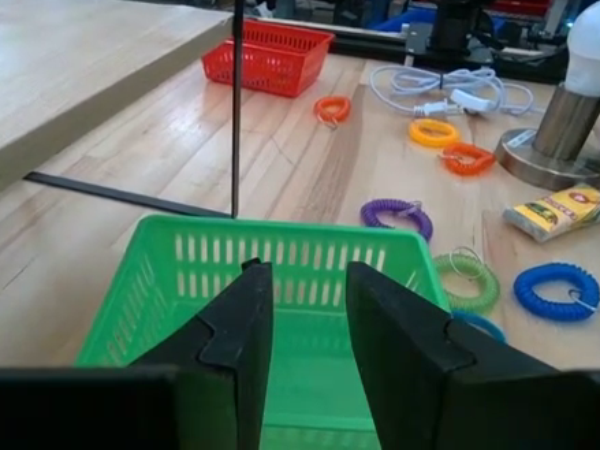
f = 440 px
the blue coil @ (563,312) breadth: 55 mm
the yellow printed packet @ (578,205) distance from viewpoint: 344 mm
